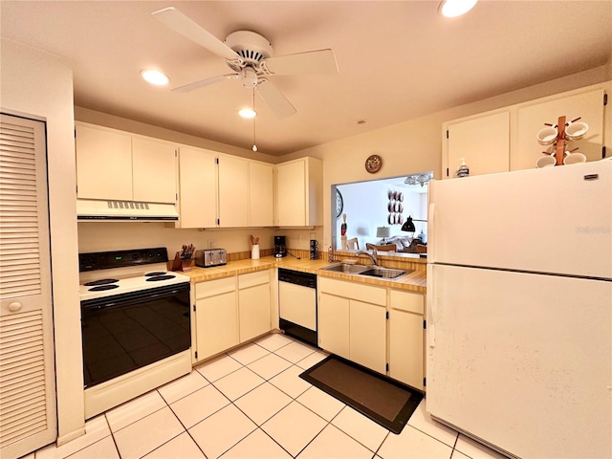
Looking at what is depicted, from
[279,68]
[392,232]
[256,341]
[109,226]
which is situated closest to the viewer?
[279,68]

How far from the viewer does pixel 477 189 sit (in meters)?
1.47

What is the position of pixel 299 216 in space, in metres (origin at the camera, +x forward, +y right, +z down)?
(3.19, -0.08, -0.17)

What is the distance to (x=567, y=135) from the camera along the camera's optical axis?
58.8 inches

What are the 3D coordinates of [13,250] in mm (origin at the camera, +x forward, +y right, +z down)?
(1433, -1743, 123)

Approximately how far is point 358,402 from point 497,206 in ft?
5.69

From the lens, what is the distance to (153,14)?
34.0 inches

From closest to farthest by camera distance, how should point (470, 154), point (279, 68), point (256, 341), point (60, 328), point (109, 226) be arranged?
point (279, 68) → point (60, 328) → point (470, 154) → point (109, 226) → point (256, 341)

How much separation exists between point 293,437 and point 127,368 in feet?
4.57

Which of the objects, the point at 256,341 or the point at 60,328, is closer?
the point at 60,328

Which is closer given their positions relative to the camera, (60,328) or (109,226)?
(60,328)

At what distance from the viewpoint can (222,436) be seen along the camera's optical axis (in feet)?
5.27

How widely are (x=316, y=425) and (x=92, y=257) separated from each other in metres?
2.31

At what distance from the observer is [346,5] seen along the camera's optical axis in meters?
1.16

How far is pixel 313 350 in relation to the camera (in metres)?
2.69

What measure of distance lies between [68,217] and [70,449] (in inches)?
58.2

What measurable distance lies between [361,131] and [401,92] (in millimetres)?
886

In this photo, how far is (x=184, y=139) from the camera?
2.83 m

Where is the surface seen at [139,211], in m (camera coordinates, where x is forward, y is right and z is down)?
(2.20, -1.53, -0.16)

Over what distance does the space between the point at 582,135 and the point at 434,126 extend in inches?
41.4

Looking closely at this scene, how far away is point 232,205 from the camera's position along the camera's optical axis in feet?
9.69

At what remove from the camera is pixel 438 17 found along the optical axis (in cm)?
123

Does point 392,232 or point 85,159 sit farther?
point 392,232
